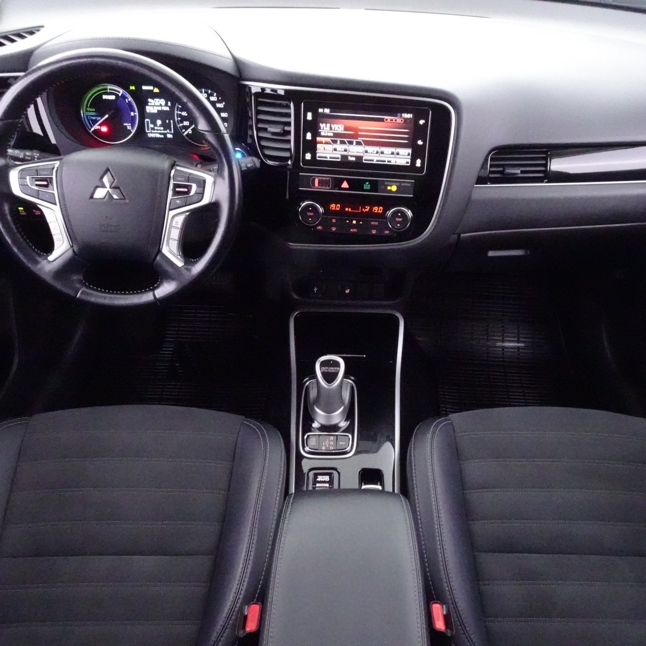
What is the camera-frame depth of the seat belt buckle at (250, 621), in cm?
77.8
